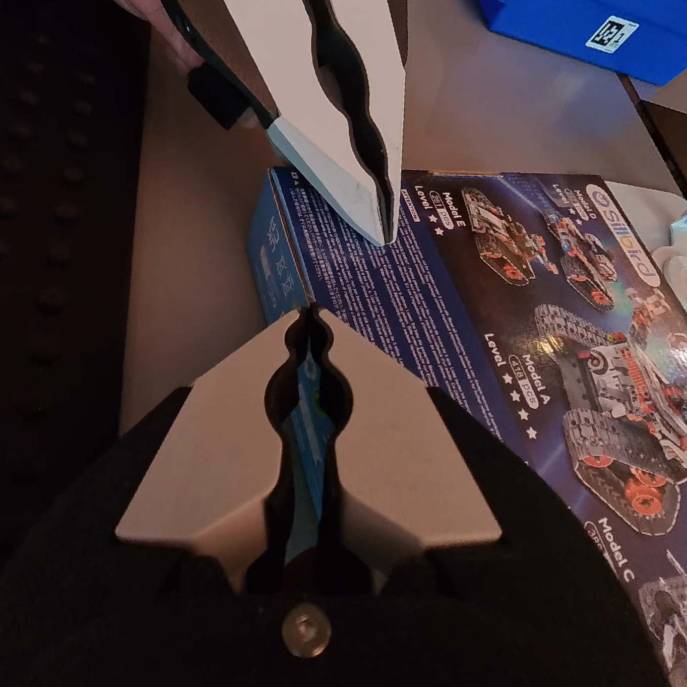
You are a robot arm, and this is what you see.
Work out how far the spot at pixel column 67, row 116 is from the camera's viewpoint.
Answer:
18.9 centimetres or so.
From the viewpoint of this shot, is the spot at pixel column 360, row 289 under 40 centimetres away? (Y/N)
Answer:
Y.
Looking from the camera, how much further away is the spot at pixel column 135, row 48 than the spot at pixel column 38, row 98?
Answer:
Approximately 4.6 centimetres.
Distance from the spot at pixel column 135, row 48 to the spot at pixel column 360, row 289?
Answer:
approx 21.1 centimetres
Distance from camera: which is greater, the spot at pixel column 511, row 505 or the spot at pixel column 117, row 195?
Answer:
The spot at pixel column 117, row 195 is the farther one.
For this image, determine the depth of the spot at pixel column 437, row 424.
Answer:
8.7 centimetres from the camera.
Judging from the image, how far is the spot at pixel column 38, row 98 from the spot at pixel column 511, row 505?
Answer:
Looks like 25.7 centimetres.
